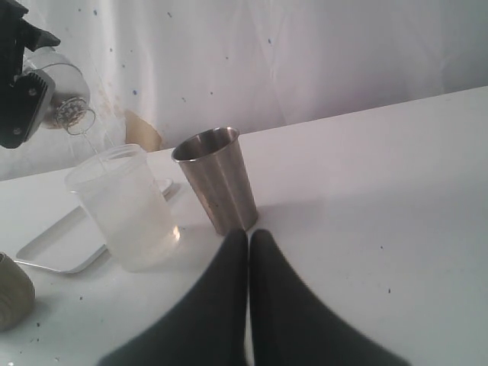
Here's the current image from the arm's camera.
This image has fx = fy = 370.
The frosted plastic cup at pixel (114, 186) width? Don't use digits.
four inches
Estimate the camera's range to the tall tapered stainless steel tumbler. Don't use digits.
sixteen inches
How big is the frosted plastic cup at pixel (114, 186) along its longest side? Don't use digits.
six inches
